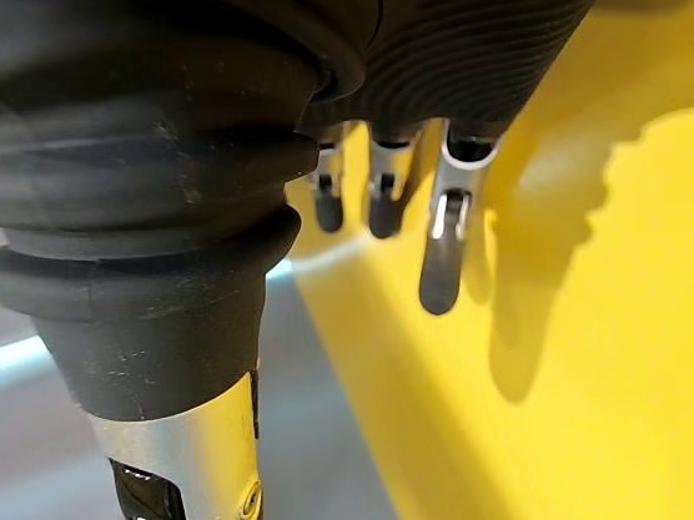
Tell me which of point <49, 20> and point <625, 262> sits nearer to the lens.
Point <49, 20>.
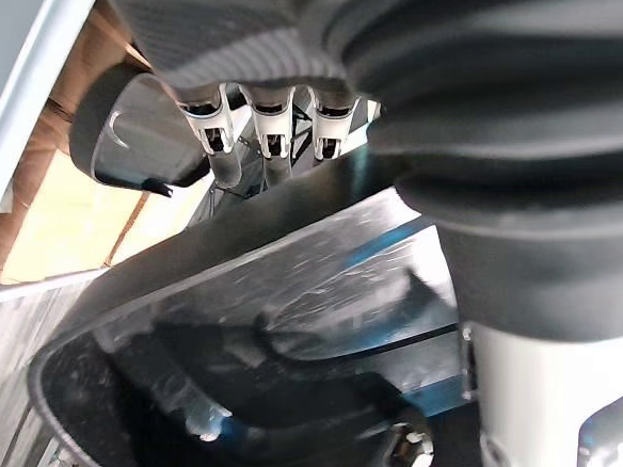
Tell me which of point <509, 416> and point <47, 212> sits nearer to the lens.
Point <509, 416>.
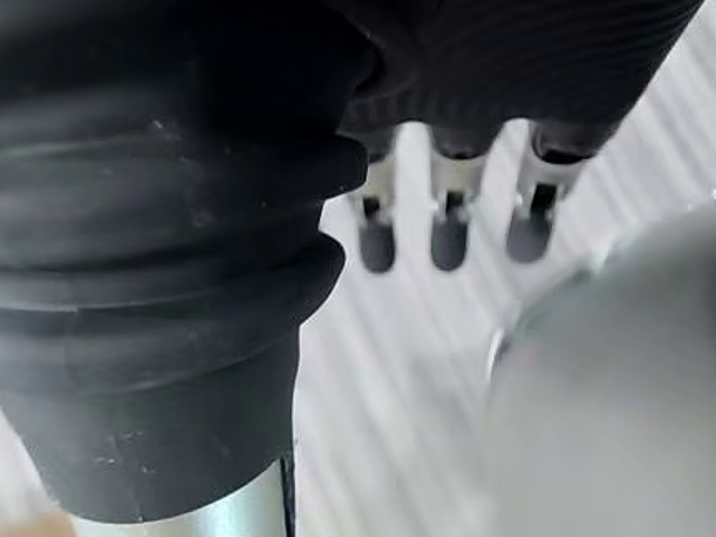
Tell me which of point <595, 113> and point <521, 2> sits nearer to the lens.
Point <521, 2>.
